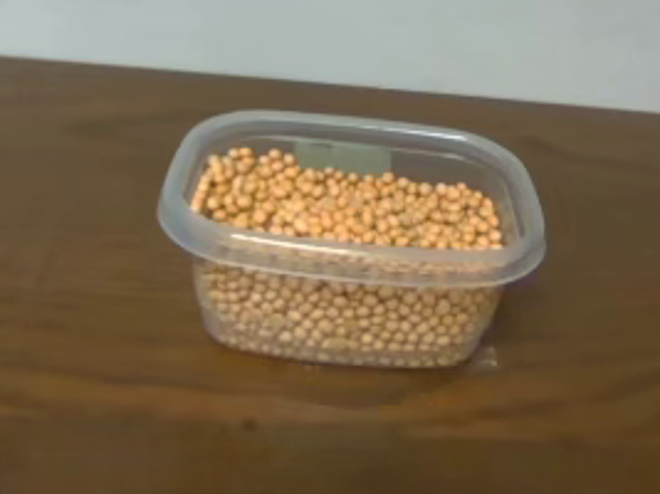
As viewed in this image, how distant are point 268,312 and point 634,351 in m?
0.18

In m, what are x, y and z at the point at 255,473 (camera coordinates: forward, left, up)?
(0.304, 0.027, -0.084)

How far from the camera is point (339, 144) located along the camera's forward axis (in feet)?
1.29

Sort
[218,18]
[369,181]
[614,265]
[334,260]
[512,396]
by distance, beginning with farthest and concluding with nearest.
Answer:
[218,18]
[614,265]
[369,181]
[512,396]
[334,260]

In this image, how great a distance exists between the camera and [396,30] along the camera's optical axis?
0.59 metres

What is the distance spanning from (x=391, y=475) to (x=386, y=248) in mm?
86

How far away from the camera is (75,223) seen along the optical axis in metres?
0.43

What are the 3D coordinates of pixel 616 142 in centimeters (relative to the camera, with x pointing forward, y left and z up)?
(56.9, -20.9, 7.6)

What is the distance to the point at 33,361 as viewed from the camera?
1.128ft

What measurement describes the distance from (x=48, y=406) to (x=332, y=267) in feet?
0.41

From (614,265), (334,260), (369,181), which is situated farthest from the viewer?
(614,265)

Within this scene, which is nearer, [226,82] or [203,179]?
[203,179]

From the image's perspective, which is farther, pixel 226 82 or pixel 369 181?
pixel 226 82

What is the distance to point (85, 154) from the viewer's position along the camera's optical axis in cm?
49.1

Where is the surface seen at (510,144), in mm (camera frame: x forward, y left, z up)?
(549, -126, 71)

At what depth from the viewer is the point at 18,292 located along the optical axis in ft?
1.25

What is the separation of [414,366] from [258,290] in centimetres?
8.1

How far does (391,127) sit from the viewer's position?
39.3cm

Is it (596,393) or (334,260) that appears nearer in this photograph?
(334,260)

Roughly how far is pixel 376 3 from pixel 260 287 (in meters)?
0.32

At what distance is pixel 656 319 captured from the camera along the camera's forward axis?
1.308ft

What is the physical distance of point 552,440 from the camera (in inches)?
12.87

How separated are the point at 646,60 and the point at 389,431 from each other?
41.5 centimetres
